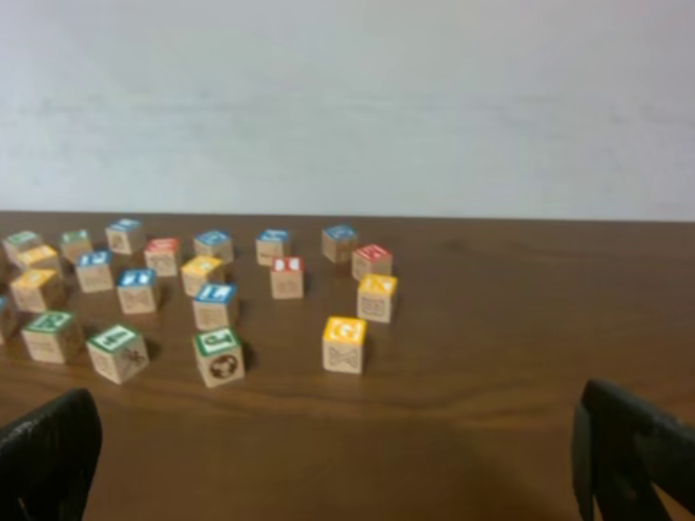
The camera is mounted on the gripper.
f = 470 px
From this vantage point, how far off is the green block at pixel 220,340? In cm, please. 35.2 cm.
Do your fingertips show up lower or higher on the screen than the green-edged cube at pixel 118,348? Lower.
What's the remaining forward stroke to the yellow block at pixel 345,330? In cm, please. 23.2 cm.
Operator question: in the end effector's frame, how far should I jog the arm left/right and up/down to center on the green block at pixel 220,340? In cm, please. Left 8.3 cm; down 13.2 cm.
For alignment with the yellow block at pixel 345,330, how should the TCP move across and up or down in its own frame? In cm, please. Right 1.0 cm; down 12.8 cm.
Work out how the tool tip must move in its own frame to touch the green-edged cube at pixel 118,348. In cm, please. Left 15.9 cm; down 13.4 cm; forward 21.6 cm.
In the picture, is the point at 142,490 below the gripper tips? Yes.
